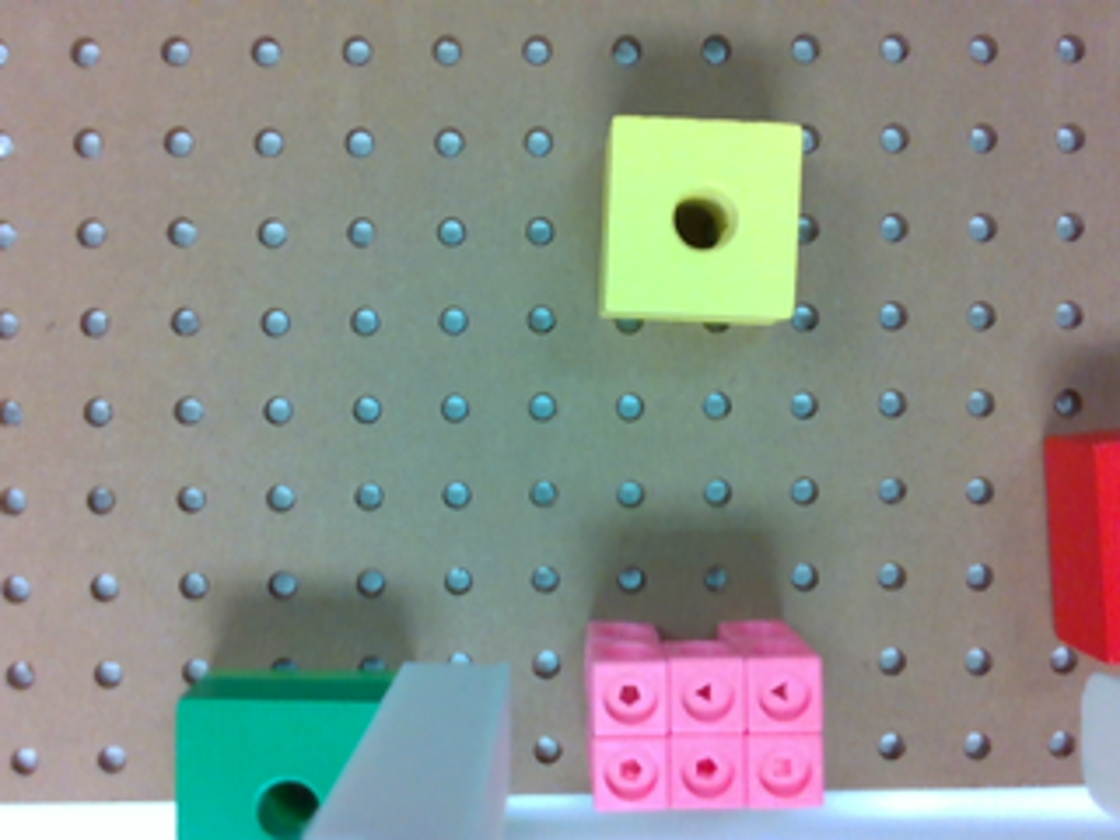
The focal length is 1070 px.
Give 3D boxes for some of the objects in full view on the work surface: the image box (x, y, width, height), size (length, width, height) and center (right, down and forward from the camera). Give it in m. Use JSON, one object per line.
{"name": "pink plastic cube", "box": [718, 623, 104, 109], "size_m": [0.021, 0.021, 0.040], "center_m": [0.056, 0.068, 0.295]}
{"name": "yellow cube block", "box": [598, 116, 204, 210], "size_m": [0.052, 0.050, 0.032], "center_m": [0.036, -0.052, 0.293]}

